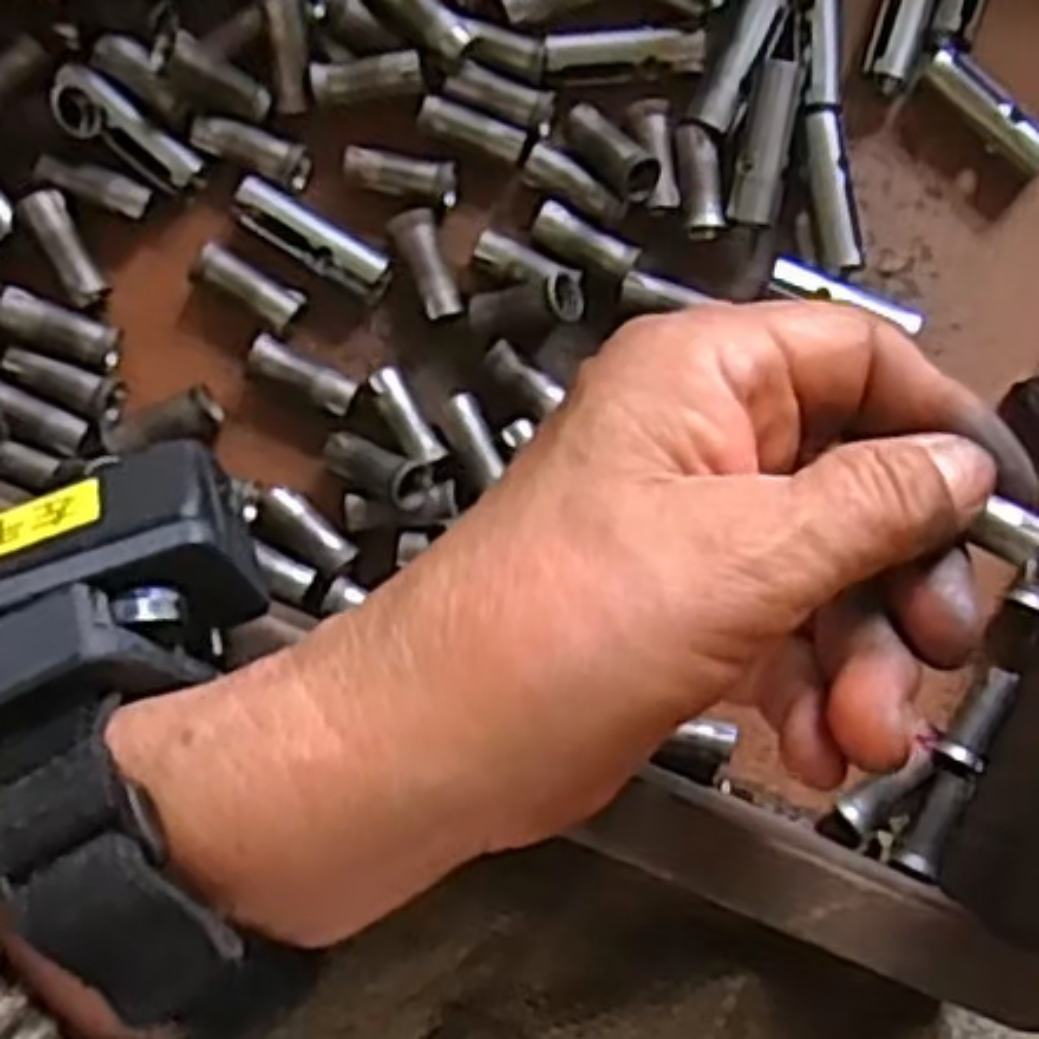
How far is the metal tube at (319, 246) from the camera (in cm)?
31.9
